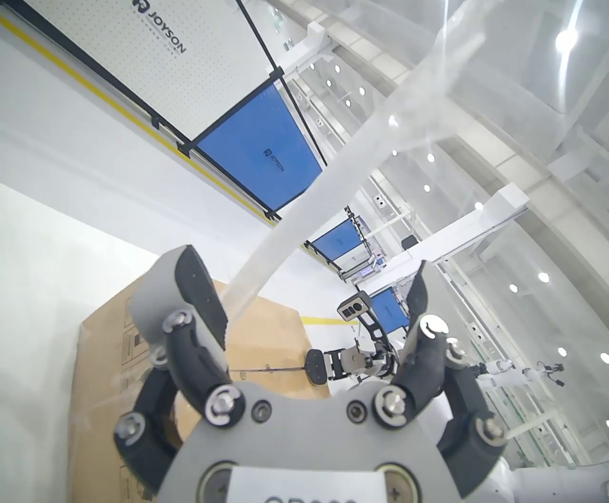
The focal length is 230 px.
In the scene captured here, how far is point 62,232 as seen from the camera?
1.025 ft

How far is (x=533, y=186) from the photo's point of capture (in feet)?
13.384

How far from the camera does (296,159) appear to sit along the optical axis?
2.637 m

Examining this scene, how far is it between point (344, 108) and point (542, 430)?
956.8cm

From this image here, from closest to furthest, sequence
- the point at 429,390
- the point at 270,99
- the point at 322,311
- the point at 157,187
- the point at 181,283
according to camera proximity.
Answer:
1. the point at 429,390
2. the point at 181,283
3. the point at 157,187
4. the point at 270,99
5. the point at 322,311

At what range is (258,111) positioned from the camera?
2069 mm

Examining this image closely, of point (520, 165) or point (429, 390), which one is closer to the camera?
point (429, 390)

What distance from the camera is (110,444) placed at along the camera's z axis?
173 mm

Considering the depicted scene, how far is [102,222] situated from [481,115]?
21.626ft

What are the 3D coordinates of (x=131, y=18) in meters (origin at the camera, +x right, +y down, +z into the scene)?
(-1.132, -1.485, 1.283)

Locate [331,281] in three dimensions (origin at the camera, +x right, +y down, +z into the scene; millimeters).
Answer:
(446, 560, 4379)

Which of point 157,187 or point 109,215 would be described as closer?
point 109,215

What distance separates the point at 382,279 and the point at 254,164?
428.7 centimetres

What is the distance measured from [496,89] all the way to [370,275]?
452.5 cm

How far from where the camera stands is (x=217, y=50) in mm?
1594

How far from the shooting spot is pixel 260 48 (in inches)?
66.49

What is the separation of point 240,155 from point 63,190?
1623 millimetres

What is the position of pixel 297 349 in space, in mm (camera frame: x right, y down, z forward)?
(-19, 170, 392)

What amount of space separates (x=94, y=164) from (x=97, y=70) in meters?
0.851

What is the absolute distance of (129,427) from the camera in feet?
0.209

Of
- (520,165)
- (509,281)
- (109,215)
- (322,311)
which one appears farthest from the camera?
(509,281)

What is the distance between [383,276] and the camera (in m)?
5.622

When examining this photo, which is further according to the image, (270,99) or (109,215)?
(270,99)
